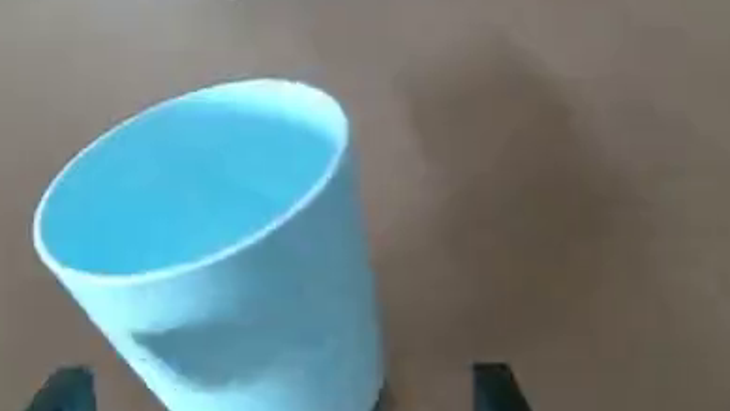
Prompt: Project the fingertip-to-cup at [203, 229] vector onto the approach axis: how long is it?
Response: 5.3 centimeters

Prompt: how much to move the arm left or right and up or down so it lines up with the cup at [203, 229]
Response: 2.7 centimeters left and 1.8 centimeters up

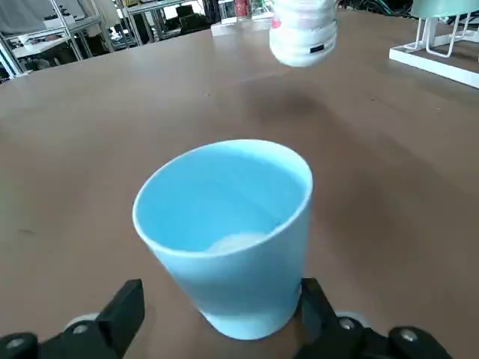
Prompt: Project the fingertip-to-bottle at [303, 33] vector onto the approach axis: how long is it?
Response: 11.6 centimeters

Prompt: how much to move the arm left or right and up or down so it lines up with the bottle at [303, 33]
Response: 6.3 centimeters right and 17.1 centimeters up

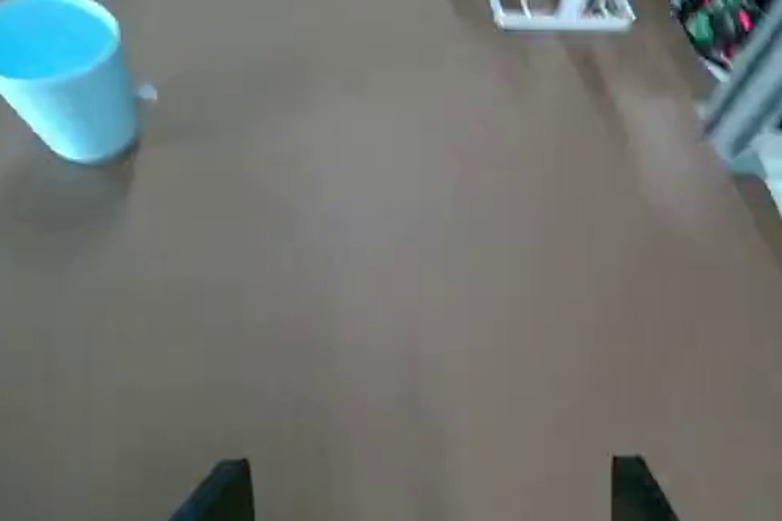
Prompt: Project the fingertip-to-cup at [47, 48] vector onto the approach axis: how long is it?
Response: 24.4 centimeters

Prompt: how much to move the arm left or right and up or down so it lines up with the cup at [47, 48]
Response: 26.0 centimeters left and 15.4 centimeters up

